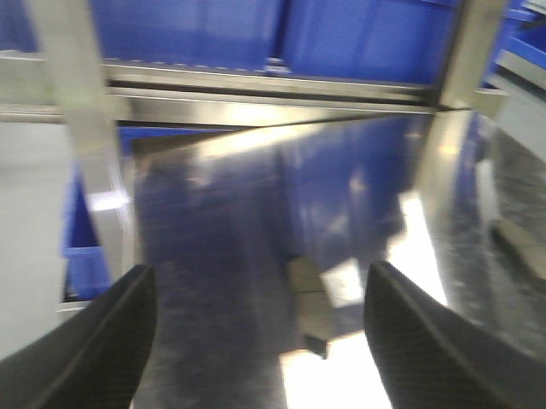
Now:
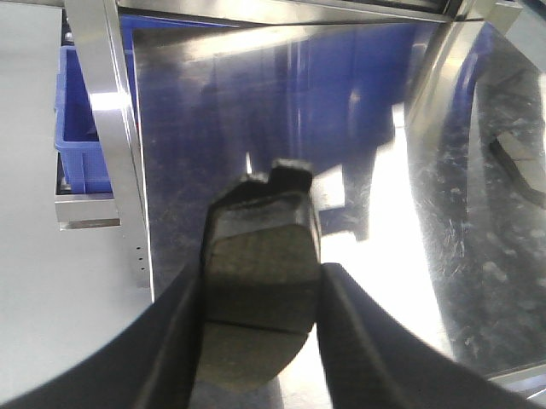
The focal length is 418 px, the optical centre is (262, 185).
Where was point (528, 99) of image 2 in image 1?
[526, 183]
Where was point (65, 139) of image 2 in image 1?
[72, 245]
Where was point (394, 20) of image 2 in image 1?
[380, 114]
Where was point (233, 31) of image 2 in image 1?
[225, 134]
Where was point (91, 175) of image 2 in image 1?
[98, 281]
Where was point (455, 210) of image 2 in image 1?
[460, 307]
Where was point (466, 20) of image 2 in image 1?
[454, 109]
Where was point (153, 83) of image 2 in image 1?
[145, 188]
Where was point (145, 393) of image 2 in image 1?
on the gripper
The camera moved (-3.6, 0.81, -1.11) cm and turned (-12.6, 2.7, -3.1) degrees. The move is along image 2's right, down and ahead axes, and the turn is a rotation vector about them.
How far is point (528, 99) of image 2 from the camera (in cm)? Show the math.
In image 1: (526, 183)
Lens distortion: small
Corrected for the turn = (526, 183) rotated by (12.6, -2.7, 3.1) degrees = (507, 105)
Disparity in x = 507 - 528 = -21 px
Pixels from centre = 507 - 262 = 245 px
Depth = (focal length * move right - pixels from centre * move ahead) / disparity = (418 * (-3.6) - 245 * (-1.11)) / (-21) = (-1504.8 - (-271.95)) / (-21) = -1232.85 / (-21) = 58.7 cm
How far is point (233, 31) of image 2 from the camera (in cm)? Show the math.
In image 1: (225, 134)
Lens distortion: small
Corrected for the turn = (225, 134) rotated by (12.6, -2.7, 3.1) degrees = (208, 33)
Disparity in x = 208 - 233 = -25 px
Pixels from centre = 208 - 262 = -54 px
Depth = (focal length * move right - pixels from centre * move ahead) / disparity = (418 * (-3.6) - (-54) * (-1.11)) / (-25) = (-1504.8 - 59.94) / (-25) = -1564.74 / (-25) = 62.6 cm
